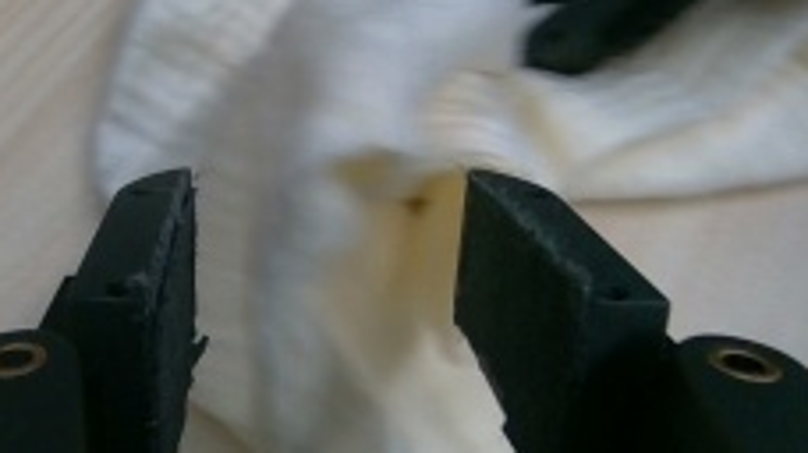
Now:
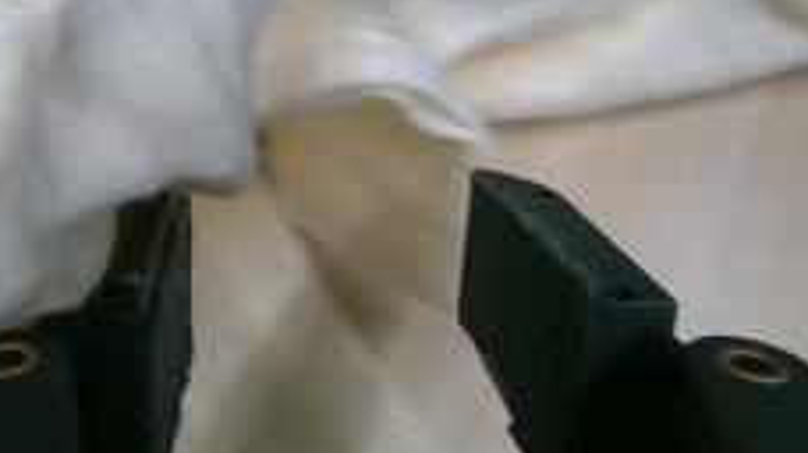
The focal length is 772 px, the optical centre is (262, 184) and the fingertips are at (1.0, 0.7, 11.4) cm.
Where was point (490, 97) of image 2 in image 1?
[619, 179]
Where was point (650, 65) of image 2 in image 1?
[754, 156]
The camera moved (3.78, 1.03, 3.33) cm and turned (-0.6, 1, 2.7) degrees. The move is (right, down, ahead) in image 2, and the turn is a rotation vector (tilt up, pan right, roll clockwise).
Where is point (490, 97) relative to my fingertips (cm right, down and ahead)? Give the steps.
Same point in image 1: (619, 179)
Lens distortion: small
Without the rotation = (619, 179) rotated by (0.6, -1, -2.7) degrees = (602, 155)
Shift in x = 602 − 490 = 112 px
Pixels from centre = 602 − 262 = 340 px
Depth = (focal length × move right − pixels from centre × move ahead) / shift = (772 × 3.78 − 340 × 3.33) / 112 = (2918.16 − 1132.2) / 112 = 1785.96 / 112 = 15.9 cm
Right of the camera = (x − centre x) × depth / focal length = (490 − 262) × 15.9 / 772 = 4.7 cm
Down from the camera = (y − centre y) × depth / focal length = (97 − 184) × 15.9 / 772 = -1.8 cm
Offset = (right, down, depth) − fingertips = (4.7, -1.8, 15.9) − (1.0, 0.7, 11.4) = (3.7, -2.5, 4.5) cm
Would closing now pinch that exact spot? no
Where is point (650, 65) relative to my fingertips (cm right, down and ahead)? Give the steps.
Same point in image 1: (754, 156)
Lens distortion: small
Without the rotation = (754, 156) rotated by (0.6, -1, -2.7) degrees = (734, 126)
Shift in x = 734 − 650 = 84 px
Pixels from centre = 734 − 262 = 472 px
Depth = (focal length × move right − pixels from centre × move ahead) / shift = (772 × 3.78 − 472 × 3.33) / 84 = (2918.16 − 1571.76) / 84 = 1346.4 / 84 = 16.0 cm
Right of the camera = (x − centre x) × depth / focal length = (650 − 262) × 16.0 / 772 = 8.0 cm
Down from the camera = (y − centre y) × depth / focal length = (65 − 184) × 16.0 / 772 = -2.5 cm
Offset = (right, down, depth) − fingertips = (8.0, -2.5, 16.0) − (1.0, 0.7, 11.4) = (7.0, -3.2, 4.6) cm
Would closing now pinch that exact spot? no
